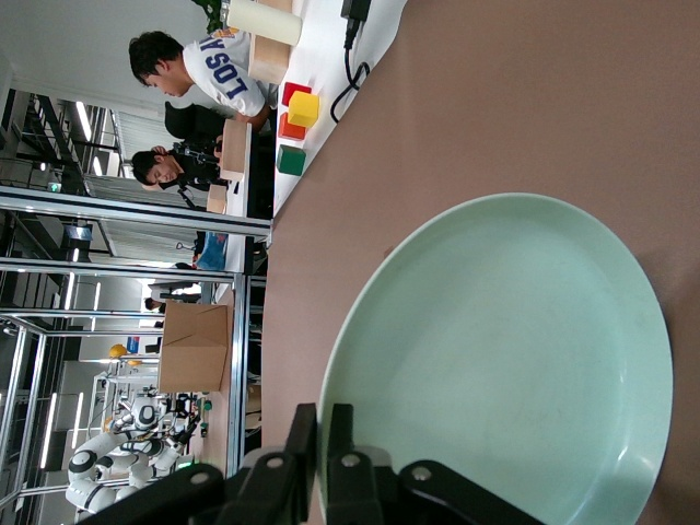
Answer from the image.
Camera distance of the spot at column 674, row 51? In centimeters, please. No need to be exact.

About 22 centimeters

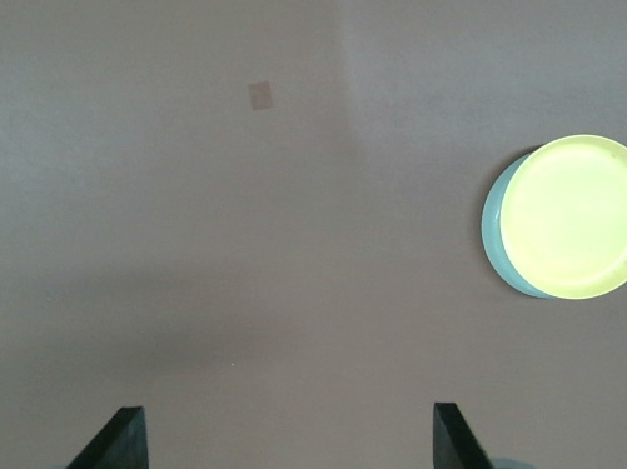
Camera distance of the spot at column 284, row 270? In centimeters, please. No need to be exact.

About 57 centimeters

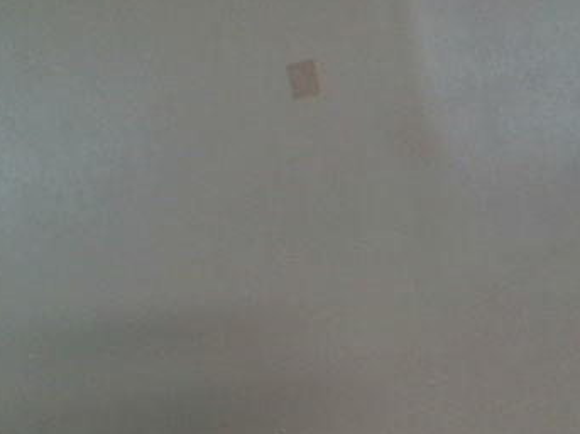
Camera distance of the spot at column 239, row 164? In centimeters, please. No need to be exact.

About 57 centimeters

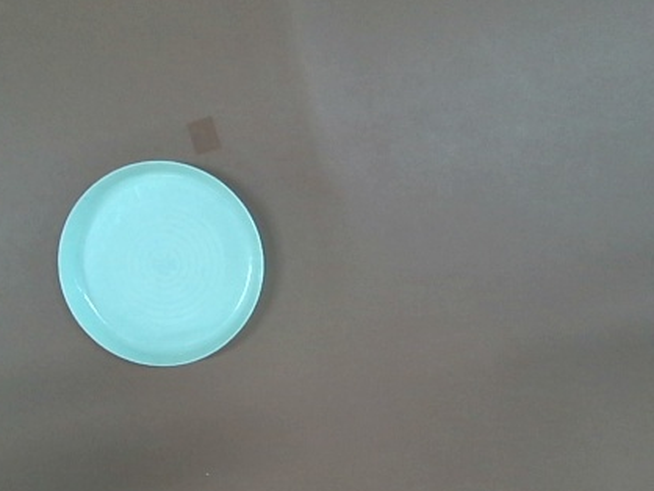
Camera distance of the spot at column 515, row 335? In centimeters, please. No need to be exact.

About 57 centimeters

